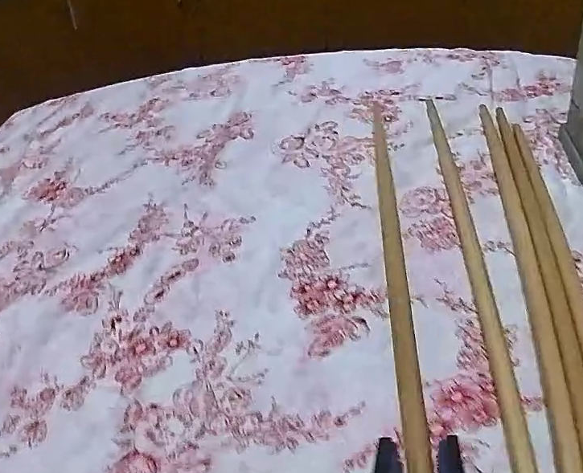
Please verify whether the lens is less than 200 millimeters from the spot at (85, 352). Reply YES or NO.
YES

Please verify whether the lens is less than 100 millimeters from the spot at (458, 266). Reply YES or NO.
NO

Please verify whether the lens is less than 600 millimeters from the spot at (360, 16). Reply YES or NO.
NO

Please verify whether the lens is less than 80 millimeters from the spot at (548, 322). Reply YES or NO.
NO

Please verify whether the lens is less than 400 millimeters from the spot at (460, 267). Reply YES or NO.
YES

